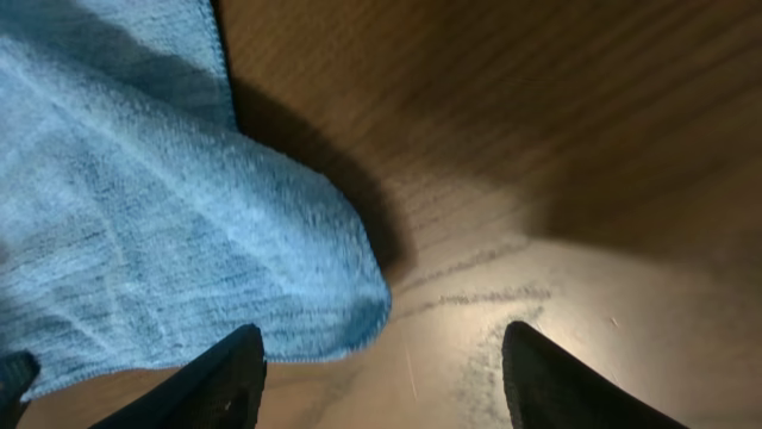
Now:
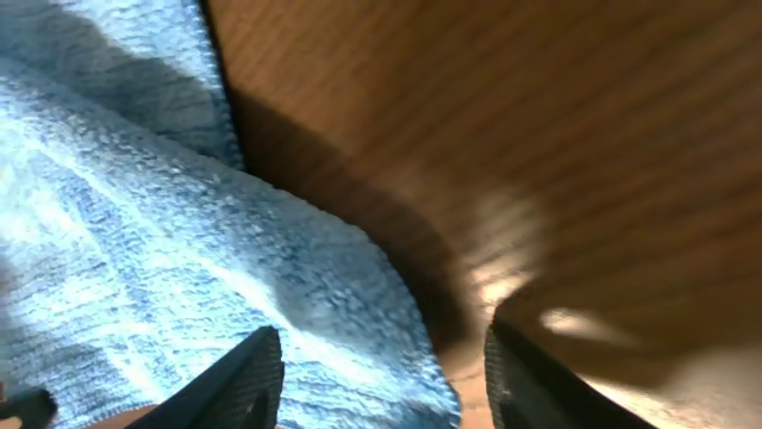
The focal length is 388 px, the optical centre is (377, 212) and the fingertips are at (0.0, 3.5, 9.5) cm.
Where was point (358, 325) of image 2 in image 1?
[321, 233]
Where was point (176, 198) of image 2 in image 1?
[193, 148]
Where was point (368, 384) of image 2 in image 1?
[330, 299]
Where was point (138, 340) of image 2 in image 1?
[126, 299]
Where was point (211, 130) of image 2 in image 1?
[216, 108]
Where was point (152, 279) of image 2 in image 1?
[147, 241]
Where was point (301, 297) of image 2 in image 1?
[283, 216]
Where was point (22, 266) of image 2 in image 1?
[15, 243]
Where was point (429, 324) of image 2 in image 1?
[370, 234]
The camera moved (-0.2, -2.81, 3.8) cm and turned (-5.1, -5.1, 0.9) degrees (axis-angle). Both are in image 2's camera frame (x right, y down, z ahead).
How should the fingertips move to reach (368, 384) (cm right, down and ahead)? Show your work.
Same point in image 1: (330, 299)
Lens distortion: small
Without the rotation = (330, 299) rotated by (5.1, 5.1, -0.9) degrees = (366, 263)
Disparity in y = 263 − 384 = -121 px
Pixels from centre = 263 − 212 = 51 px
Depth = (focal length × move down − pixels from centre × move ahead) ÷ disparity = (388 × (-2.81) − 51 × 3.8) ÷ (-121) = (-1090.28 − 193.8) ÷ (-121) = -1284.08 ÷ (-121) = 10.6 cm
Right of the camera = (x − centre x) × depth ÷ focal length = (368 − 377) × 10.6 ÷ 388 = -0.2 cm
Down from the camera = (y − centre y) × depth ÷ focal length = (384 − 212) × 10.6 ÷ 388 = 4.7 cm
Offset = (right, down, depth) − fingertips = (-0.2, 4.7, 10.6) − (0.0, 3.5, 9.5) = (-0.2, 1.2, 1.1) cm
Is that point where the fingertips would close? maybe
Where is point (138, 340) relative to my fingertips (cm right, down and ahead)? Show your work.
Same point in image 1: (126, 299)
Lens distortion: small
Without the rotation = (126, 299) rotated by (5.1, 5.1, -0.9) degrees = (177, 263)
Disparity in y = 263 − 340 = -77 px
Pixels from centre = 263 − 212 = 51 px
Depth = (focal length × move down − pixels from centre × move ahead) ÷ disparity = (388 × (-2.81) − 51 × 3.8) ÷ (-77) = (-1090.28 − 193.8) ÷ (-77) = -1284.08 ÷ (-77) = 16.7 cm
Right of the camera = (x − centre x) × depth ÷ focal length = (138 − 377) × 16.7 ÷ 388 = -10.3 cm
Down from the camera = (y − centre y) × depth ÷ focal length = (340 − 212) × 16.7 ÷ 388 = 5.5 cm
Offset = (right, down, depth) − fingertips = (-10.3, 5.5, 16.7) − (0.0, 3.5, 9.5) = (-10.3, 2.0, 7.2) cm
Is that point where the fingertips would close? no
